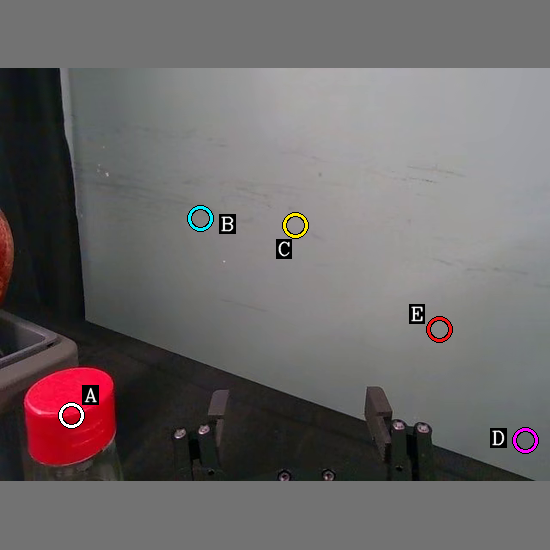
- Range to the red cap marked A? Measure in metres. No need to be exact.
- About 0.12m
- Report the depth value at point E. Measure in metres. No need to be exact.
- About 0.62m
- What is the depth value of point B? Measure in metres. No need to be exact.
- About 0.73m
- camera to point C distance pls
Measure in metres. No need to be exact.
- About 0.66m
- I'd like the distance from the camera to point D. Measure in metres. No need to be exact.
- About 0.62m
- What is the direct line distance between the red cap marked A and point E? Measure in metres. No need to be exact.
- About 0.63m
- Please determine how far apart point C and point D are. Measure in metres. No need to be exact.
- About 0.58m
